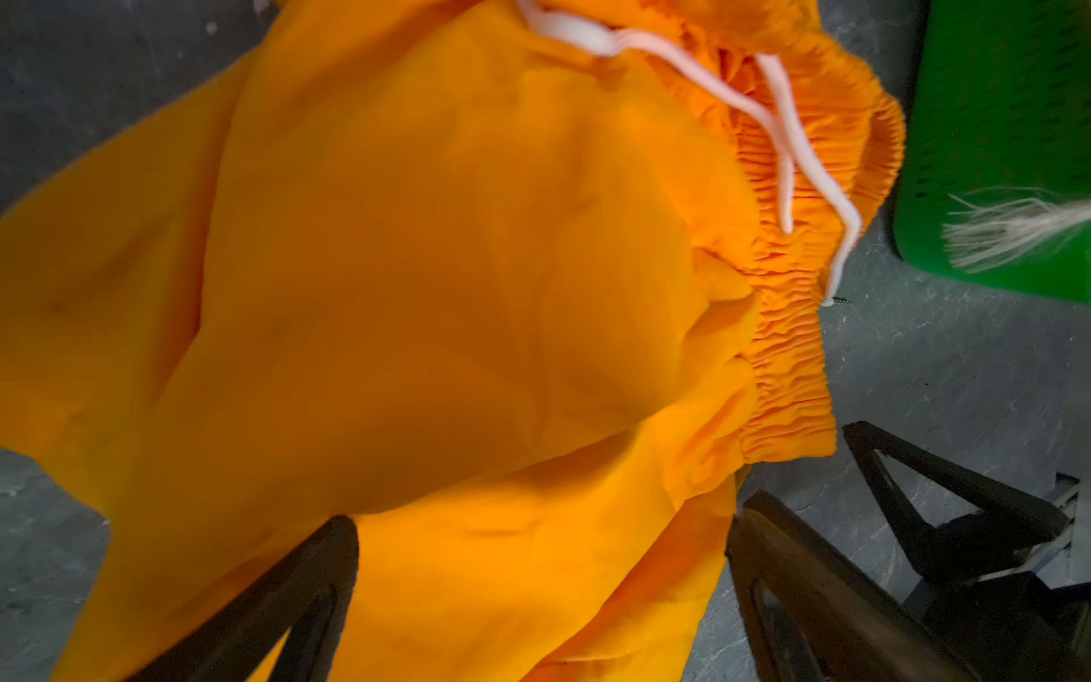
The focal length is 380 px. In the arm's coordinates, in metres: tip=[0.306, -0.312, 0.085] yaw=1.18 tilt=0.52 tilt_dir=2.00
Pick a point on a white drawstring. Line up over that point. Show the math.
White drawstring: at (585, 34)
Where the gripper would land: (516, 501)
Offset right in the picture ≈ 0.021 m
Offset up in the picture ≈ 0.127 m
Picture right, in the arm's axes = (cos(yaw), sin(yaw)) = (cos(1.18), sin(1.18)) = (0.381, 0.925)
Picture up, in the arm's axes = (-sin(yaw), cos(yaw)) = (-0.925, 0.381)
Move = offset right * picture right + offset up * picture up = 0.021 * (0.381, 0.925) + 0.127 * (-0.925, 0.381) = (-0.109, 0.068) m
New position = tip + move = (0.306, -0.312) + (-0.109, 0.068) = (0.197, -0.244) m
Length of the move = sqrt((-0.109)^2 + 0.068^2) = 0.128 m
Lined up before moving (within 0.02 m)? 0.128 >= 0.02, so no
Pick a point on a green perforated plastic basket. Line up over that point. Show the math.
Green perforated plastic basket: at (979, 55)
Where the gripper would land: (516, 501)
Offset right in the picture ≈ 0.256 m
Offset up in the picture ≈ 0.171 m
Picture right, in the arm's axes = (cos(yaw), sin(yaw)) = (cos(1.18), sin(1.18)) = (0.381, 0.925)
Picture up, in the arm's axes = (-sin(yaw), cos(yaw)) = (-0.925, 0.381)
Move = offset right * picture right + offset up * picture up = 0.256 * (0.381, 0.925) + 0.171 * (-0.925, 0.381) = (-0.061, 0.302) m
New position = tip + move = (0.306, -0.312) + (-0.061, 0.302) = (0.245, -0.010) m
Length of the move = sqrt((-0.061)^2 + 0.302^2) = 0.308 m
Lined up before moving (within 0.02 m)? 0.308 >= 0.02, so no
